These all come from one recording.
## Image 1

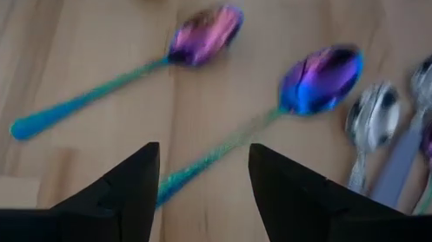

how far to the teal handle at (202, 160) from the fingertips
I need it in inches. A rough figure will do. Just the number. 4
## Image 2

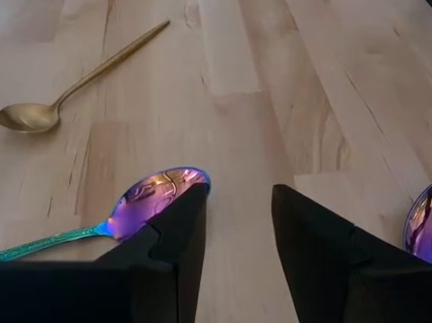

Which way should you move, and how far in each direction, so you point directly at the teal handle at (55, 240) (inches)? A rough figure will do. 4 to the left, 2 down
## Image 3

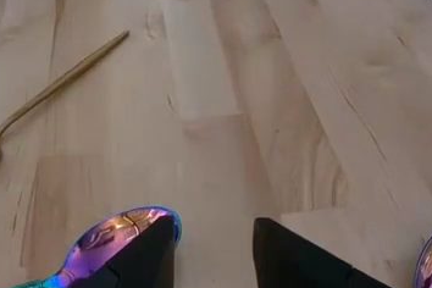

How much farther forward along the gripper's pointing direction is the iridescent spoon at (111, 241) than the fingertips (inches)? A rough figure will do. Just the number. 3
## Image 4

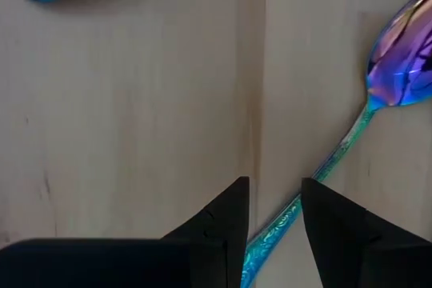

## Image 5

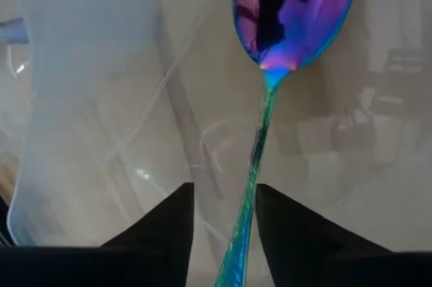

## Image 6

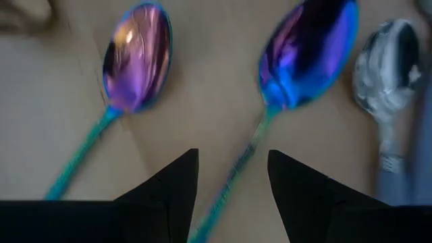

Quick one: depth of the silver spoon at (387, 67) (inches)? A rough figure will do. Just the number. 4
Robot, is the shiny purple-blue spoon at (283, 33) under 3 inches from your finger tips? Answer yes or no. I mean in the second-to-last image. Yes.
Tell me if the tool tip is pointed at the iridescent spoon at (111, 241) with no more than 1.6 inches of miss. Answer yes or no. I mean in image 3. No.
